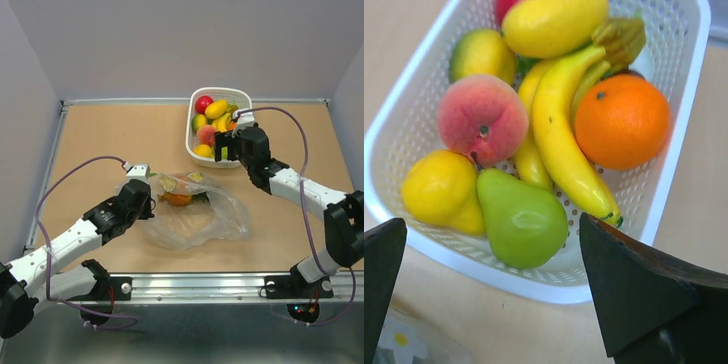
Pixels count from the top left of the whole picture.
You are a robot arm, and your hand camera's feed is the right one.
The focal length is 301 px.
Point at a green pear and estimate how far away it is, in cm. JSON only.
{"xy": [519, 216], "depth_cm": 22.7}
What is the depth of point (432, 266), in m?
0.294
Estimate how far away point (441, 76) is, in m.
0.302
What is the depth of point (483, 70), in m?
0.284
